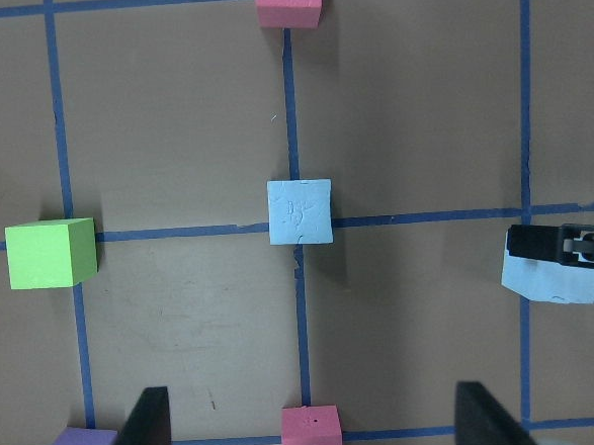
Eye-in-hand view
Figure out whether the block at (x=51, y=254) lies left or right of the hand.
left
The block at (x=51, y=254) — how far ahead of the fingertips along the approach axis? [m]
0.280 m
